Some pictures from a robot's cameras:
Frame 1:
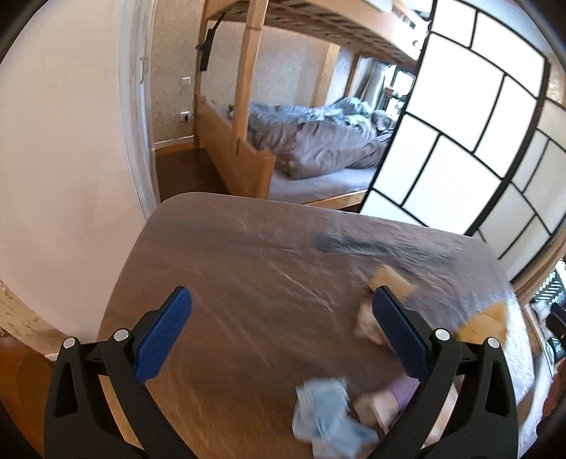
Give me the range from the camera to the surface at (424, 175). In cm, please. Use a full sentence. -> From the lens, the surface at (424, 175) is about 98.8 cm away.
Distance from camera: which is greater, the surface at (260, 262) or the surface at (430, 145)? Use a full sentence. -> Checking the surface at (260, 262) against the surface at (430, 145), the farther from the camera turns out to be the surface at (430, 145).
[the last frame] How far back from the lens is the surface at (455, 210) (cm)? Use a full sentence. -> In camera coordinates, the surface at (455, 210) has a depth of 92.5 cm.
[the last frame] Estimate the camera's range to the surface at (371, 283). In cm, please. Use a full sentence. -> The surface at (371, 283) lies at roughly 21.7 cm from the camera.
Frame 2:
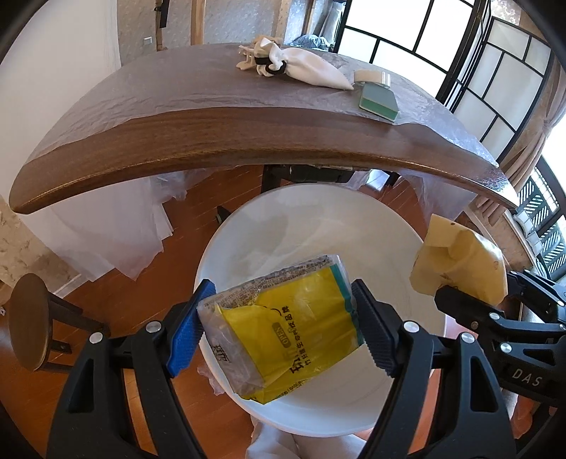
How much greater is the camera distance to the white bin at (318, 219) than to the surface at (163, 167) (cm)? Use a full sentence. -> Subtracting the depth of the surface at (163, 167) from that of the white bin at (318, 219) gives 15.5 cm.
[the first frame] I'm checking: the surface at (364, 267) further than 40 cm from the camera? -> nope
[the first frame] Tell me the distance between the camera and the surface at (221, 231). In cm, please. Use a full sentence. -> The camera's distance to the surface at (221, 231) comes out to 24.4 cm.
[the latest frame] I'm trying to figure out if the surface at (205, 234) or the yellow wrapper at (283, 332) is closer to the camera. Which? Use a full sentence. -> When the surface at (205, 234) and the yellow wrapper at (283, 332) are compared by distance to the camera, the closer is the yellow wrapper at (283, 332).
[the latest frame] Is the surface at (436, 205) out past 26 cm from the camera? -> yep
